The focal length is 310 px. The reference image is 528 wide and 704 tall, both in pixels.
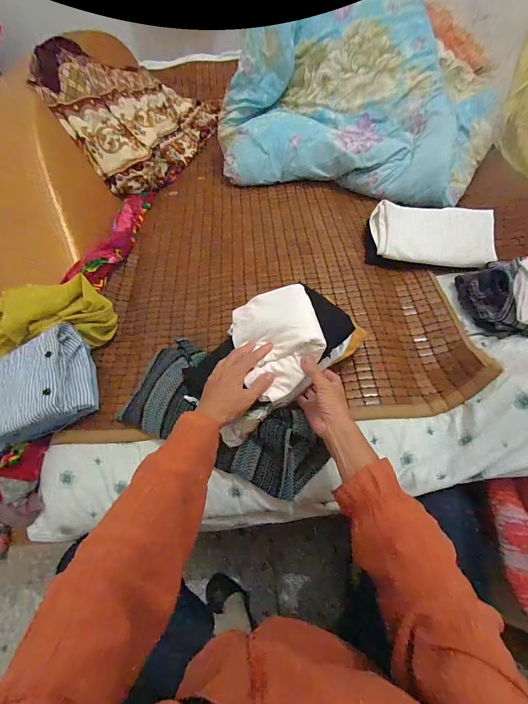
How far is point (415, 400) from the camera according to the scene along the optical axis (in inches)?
21.48

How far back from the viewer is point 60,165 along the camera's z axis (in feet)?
2.578

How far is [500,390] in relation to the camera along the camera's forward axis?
1.544 ft

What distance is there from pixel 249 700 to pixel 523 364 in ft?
1.731

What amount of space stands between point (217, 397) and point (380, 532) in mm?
248

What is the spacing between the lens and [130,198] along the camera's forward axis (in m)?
0.930

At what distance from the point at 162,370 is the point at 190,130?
1030 mm

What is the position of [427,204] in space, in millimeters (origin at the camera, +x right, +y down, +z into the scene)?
(447, -403, 859)

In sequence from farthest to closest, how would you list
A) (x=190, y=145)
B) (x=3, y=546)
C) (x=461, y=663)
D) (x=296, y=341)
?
(x=190, y=145), (x=3, y=546), (x=296, y=341), (x=461, y=663)

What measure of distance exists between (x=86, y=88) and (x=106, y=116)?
7.1 cm

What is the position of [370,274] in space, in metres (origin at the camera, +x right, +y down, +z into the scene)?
(0.245, -0.177, 0.718)

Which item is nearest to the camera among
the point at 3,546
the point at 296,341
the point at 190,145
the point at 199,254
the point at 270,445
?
the point at 296,341

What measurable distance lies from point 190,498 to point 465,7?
1858 mm

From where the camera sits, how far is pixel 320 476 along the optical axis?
1.717ft

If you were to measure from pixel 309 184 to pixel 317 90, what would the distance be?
27.4 cm

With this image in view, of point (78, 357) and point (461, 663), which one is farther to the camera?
point (78, 357)

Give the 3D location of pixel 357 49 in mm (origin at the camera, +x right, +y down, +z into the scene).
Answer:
(273, -886, 918)

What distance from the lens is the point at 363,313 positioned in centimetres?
65.4

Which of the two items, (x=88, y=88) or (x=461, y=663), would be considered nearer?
(x=461, y=663)

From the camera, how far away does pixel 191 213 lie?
92.0cm

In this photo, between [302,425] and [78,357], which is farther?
[78,357]

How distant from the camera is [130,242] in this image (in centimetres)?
85.4

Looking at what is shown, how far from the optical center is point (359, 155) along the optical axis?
87.7 centimetres
